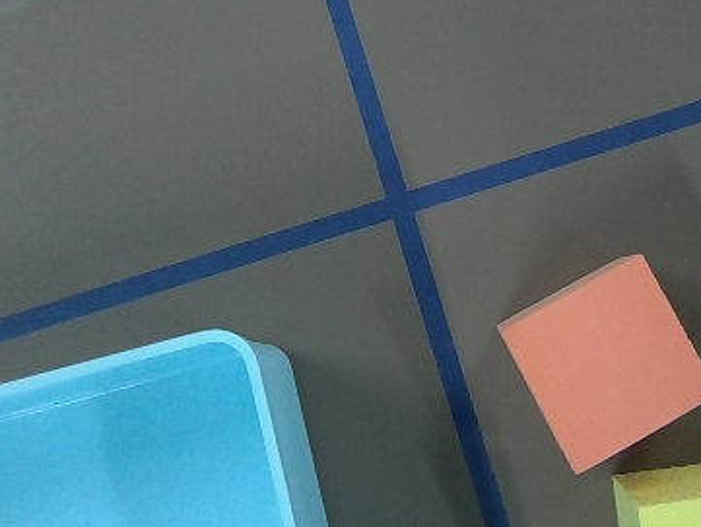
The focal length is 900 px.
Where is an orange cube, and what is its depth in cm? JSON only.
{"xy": [608, 362], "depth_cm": 34.1}
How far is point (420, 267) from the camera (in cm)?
40.2
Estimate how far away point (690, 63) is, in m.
0.418
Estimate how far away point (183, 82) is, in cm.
41.0
